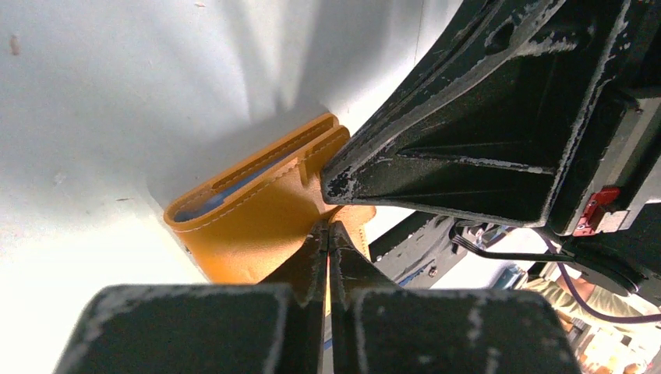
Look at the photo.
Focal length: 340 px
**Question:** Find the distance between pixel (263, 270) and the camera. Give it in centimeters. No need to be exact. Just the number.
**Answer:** 14

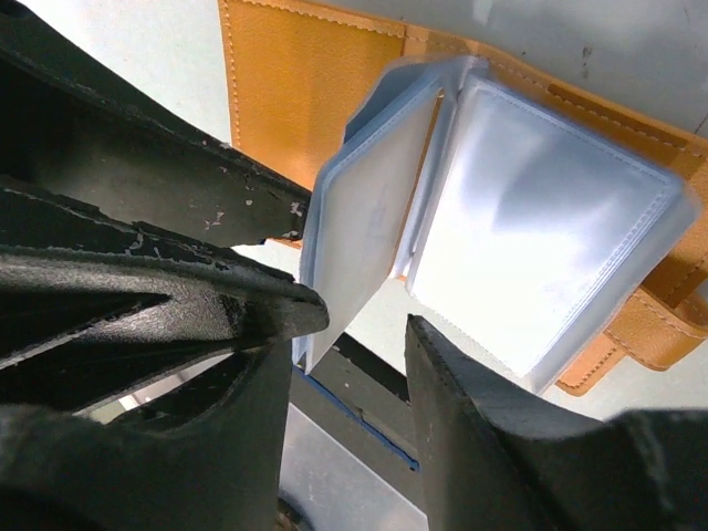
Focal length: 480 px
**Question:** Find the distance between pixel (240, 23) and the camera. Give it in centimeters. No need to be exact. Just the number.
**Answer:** 15

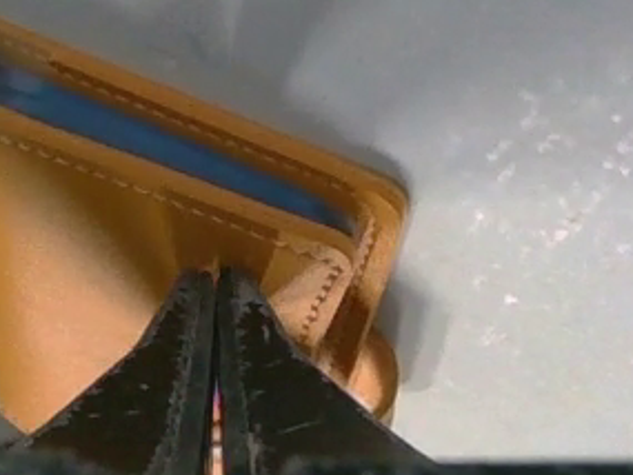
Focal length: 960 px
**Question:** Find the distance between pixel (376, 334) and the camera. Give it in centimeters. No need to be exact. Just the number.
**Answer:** 17

